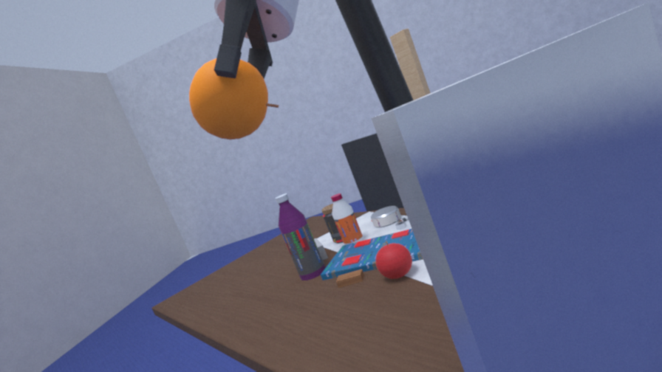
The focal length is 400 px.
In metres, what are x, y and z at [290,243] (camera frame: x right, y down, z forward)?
(-0.096, 0.137, 0.948)

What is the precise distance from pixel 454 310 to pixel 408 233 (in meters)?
0.69

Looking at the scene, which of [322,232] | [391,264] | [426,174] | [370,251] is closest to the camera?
[426,174]

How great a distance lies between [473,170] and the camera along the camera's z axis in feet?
0.97

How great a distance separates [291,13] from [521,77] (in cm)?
21.2

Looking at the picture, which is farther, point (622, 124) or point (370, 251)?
point (370, 251)

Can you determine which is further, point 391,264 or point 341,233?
point 341,233

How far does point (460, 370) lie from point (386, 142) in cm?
35.2

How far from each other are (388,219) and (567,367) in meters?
0.78

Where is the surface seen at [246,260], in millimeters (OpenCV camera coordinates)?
(-293, 257, 1370)

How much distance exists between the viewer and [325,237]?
4.162 ft

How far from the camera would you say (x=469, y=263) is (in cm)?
27.9

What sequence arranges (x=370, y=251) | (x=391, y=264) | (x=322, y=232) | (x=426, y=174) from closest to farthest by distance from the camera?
(x=426, y=174) → (x=391, y=264) → (x=370, y=251) → (x=322, y=232)

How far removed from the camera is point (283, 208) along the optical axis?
949 mm

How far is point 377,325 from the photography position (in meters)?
0.65

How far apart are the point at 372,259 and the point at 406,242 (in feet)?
0.30

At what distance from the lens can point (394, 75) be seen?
0.51 meters

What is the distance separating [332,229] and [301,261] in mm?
208

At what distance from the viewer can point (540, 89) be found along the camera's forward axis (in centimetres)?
38.0

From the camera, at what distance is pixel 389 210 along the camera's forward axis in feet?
3.76

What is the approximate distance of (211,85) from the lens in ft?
0.96

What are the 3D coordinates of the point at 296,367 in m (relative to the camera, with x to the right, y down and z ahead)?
(-0.054, 0.283, 0.617)
